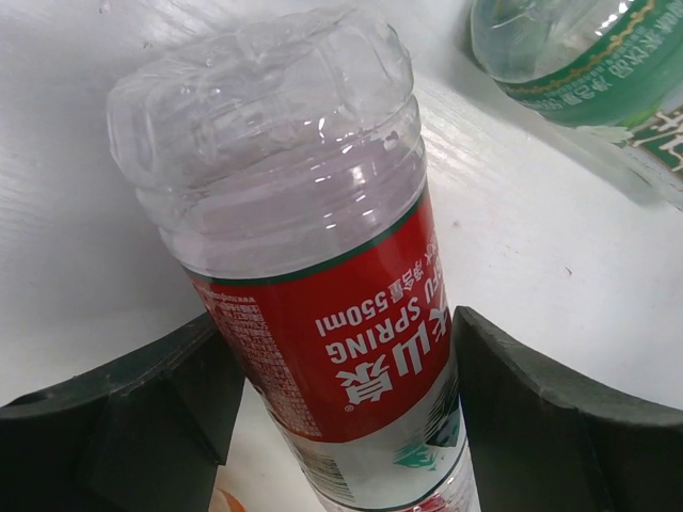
What's the camera depth reading for point (80, 93)?
Roughly 5 inches
Which sits in front relative to the camera, point (69, 369) or point (376, 331)?
Point (376, 331)
Who is nearer to the camera, point (339, 144) or point (24, 278)?
Point (339, 144)
